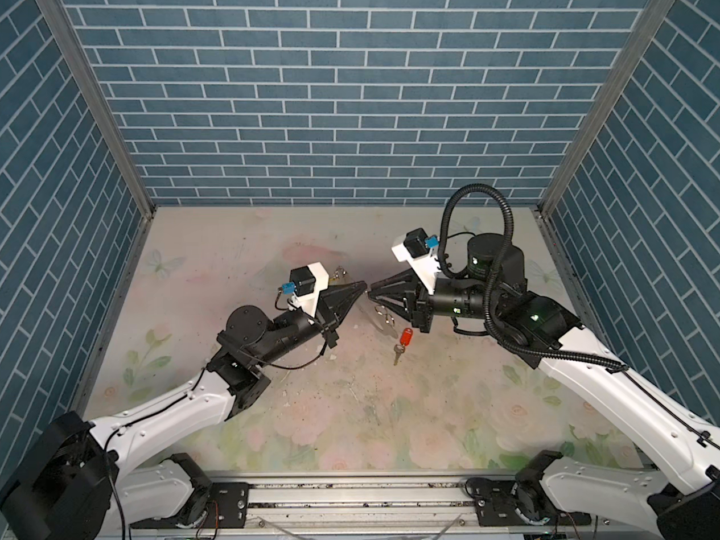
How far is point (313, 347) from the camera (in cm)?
95.4
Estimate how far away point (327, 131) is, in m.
1.072
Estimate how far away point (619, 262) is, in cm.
96.4
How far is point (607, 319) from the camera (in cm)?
101.6
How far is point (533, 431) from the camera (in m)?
0.843
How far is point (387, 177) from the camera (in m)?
1.190
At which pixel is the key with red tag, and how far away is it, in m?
(405, 339), 0.966 m
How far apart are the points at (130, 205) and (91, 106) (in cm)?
29.9
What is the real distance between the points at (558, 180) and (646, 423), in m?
0.877
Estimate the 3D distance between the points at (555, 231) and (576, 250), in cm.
12.2
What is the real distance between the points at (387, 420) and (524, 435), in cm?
27.3
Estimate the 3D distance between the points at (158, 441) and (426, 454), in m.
0.536
